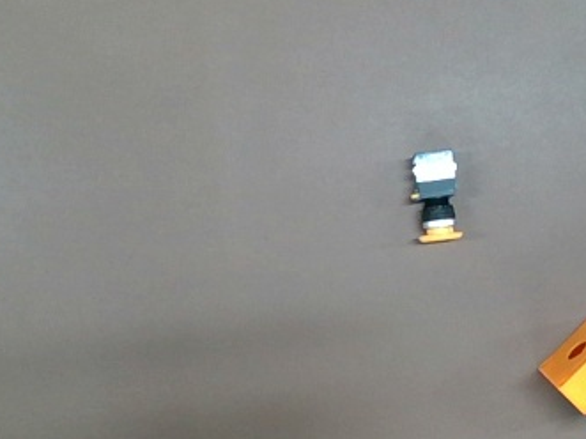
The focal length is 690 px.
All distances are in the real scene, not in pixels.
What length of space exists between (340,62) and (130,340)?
12.54 inches

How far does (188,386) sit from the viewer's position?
644mm

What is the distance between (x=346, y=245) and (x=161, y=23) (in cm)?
25.2

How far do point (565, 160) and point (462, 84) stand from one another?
4.44 inches

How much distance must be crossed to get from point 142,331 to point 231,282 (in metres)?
0.097

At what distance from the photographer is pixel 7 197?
656 mm

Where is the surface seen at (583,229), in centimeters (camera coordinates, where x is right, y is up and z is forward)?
(26.0, -0.8, 59.7)

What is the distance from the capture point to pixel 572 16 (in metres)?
0.592

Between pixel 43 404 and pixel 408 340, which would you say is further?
pixel 43 404

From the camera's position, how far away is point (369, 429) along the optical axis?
0.626 m

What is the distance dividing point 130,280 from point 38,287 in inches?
3.47

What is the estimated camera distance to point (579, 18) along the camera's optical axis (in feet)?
1.940

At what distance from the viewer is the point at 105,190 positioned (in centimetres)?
64.6

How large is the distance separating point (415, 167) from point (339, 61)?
0.116 meters

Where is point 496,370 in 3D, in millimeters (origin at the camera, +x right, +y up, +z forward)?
(188, -140, 610)

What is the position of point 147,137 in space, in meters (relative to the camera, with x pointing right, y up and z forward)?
(-0.129, 0.072, 0.639)

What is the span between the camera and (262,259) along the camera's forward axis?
631 mm

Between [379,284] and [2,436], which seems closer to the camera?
[379,284]

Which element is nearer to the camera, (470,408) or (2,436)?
(470,408)

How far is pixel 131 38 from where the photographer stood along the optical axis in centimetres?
63.7

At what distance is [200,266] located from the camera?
63.8 centimetres
